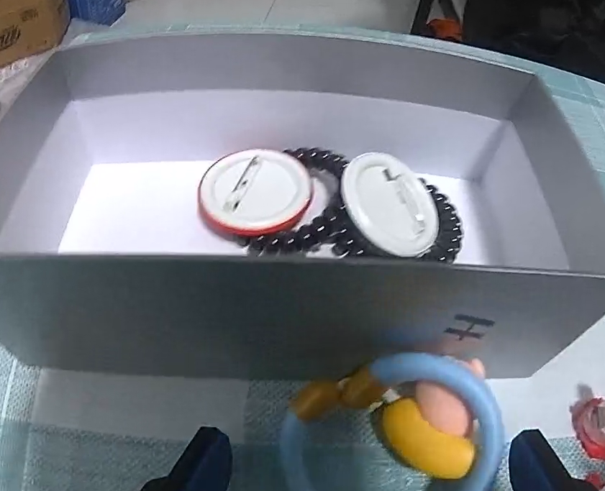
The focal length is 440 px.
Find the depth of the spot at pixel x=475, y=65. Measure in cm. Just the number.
14.4
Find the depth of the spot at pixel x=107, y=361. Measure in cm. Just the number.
12.1
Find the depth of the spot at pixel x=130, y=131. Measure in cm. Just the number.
17.0
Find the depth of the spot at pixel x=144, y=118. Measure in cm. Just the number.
16.6
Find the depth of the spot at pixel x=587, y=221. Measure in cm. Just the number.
10.9
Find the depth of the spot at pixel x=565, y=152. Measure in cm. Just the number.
12.2
